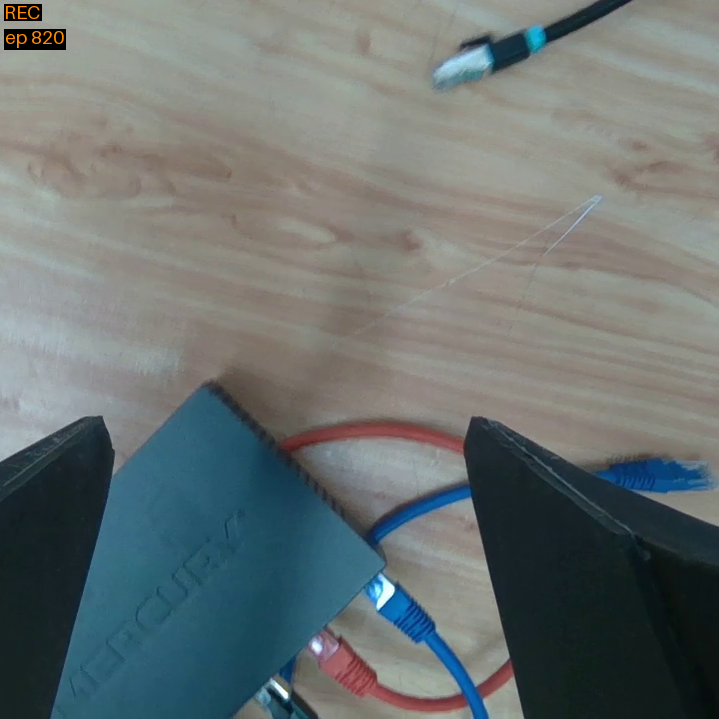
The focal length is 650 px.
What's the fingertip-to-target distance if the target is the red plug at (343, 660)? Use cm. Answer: 15.0 cm
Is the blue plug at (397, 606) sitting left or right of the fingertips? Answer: right
